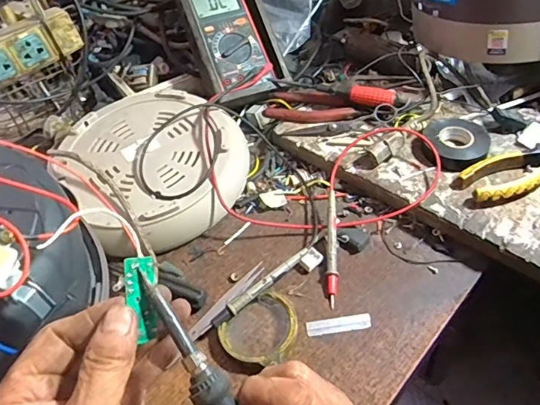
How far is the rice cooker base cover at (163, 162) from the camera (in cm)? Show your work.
Edge pixels: (85, 217), (248, 144)
True span ~ 20.3 cm
Span in pixels = sqrt((248 - 85)**2 + (217 - 144)**2) = 179 px
Focal length ~ 460 px
Depth = focal length * true span / span in pixels = 460 * 20.3 / 179 = 52.2 cm
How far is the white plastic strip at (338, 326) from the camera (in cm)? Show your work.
Edge pixels: (306, 329), (371, 320)
True span ~ 5.8 cm
Span in pixels = sqrt((371 - 306)**2 + (329 - 320)**2) = 66 px
Depth = focal length * true span / span in pixels = 460 * 5.8 / 66 = 40.4 cm
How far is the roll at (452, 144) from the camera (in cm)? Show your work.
Edge pixels: (423, 134), (489, 135)
True span ~ 7.4 cm
Span in pixels = sqrt((489 - 423)**2 + (135 - 134)**2) = 66 px
Depth = focal length * true span / span in pixels = 460 * 7.4 / 66 = 51.6 cm
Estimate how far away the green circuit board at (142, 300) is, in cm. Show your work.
Edge pixels: (139, 257), (145, 344)
True span ~ 5.2 cm
Span in pixels = sqrt((145 - 139)**2 + (344 - 257)**2) = 87 px
Depth = focal length * true span / span in pixels = 460 * 5.2 / 87 = 27.5 cm
